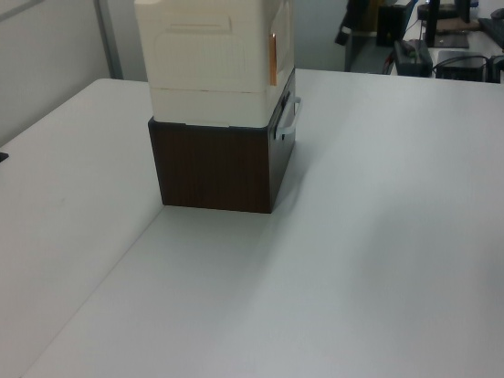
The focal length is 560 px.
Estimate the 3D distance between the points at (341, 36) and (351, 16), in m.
0.081
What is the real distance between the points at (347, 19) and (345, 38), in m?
0.043
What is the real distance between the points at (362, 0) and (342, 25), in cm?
6.8
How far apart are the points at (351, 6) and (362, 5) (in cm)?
1.9
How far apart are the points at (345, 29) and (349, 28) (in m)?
0.009
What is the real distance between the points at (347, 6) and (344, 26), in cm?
3.3
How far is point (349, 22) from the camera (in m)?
0.994
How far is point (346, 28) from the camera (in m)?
1.020
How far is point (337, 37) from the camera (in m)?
1.040
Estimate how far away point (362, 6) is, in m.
0.970
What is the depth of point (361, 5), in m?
0.969
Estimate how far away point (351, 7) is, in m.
0.975
